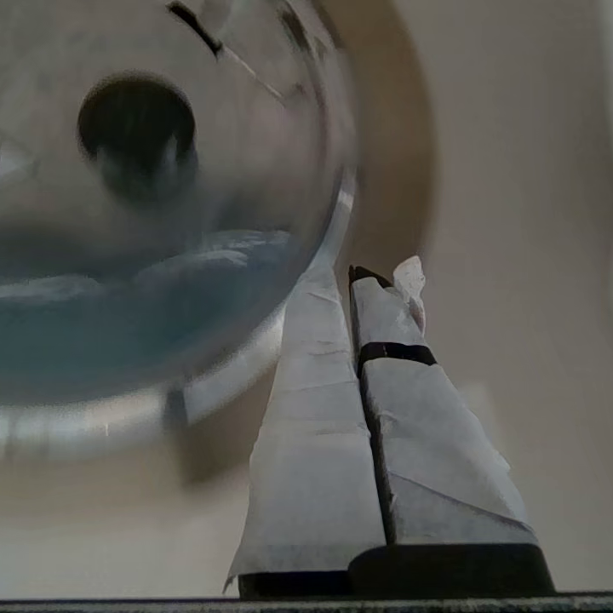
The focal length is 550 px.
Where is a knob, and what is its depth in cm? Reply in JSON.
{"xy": [136, 128], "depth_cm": 23.1}
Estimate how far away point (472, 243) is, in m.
0.25
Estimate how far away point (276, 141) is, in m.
0.24
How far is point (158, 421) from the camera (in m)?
0.22
